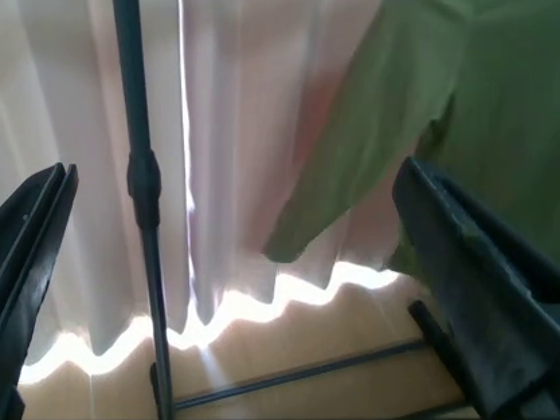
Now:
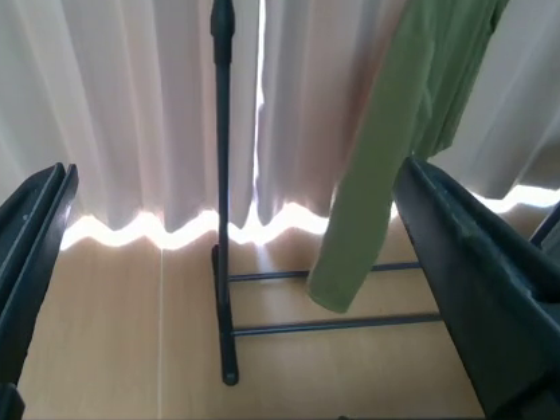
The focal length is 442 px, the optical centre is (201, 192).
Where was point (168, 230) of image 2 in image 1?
[96, 352]
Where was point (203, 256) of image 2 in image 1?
[140, 378]
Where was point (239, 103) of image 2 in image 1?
[164, 212]
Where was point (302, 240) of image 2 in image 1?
[250, 334]
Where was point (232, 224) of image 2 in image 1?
[171, 330]
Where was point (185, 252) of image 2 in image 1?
[119, 374]
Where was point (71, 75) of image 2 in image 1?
out of view
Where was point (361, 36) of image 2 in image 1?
[293, 131]
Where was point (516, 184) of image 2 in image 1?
hidden
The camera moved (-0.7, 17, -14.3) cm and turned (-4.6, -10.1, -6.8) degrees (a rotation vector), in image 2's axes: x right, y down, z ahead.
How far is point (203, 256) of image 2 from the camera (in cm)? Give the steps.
Same point in image 1: (140, 378)
Lens distortion: small
Without the rotation = (140, 378) rotated by (4.6, 10.1, 6.8) degrees = (200, 332)
Shift in y = 332 - 256 = 76 px
Pixels from centre = 332 - 192 = 140 px
Depth = (focal length * move down - pixels from centre * move ahead) / shift = (442 * 17 - 140 * (-14.3)) / 76 = (7514 - (-2002)) / 76 = 9516 / 76 = 125.2 cm
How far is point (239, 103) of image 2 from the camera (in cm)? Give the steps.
Same point in image 1: (164, 212)
Lens distortion: small
Without the rotation = (164, 212) rotated by (4.6, 10.1, 6.8) degrees = (242, 177)
Shift in y = 177 - 103 = 74 px
Pixels from centre = 177 - 192 = -15 px
Depth = (focal length * move down - pixels from centre * move ahead) / shift = (442 * 17 - (-15) * (-14.3)) / 74 = (7514 - 214.5) / 74 = 7299.5 / 74 = 98.6 cm
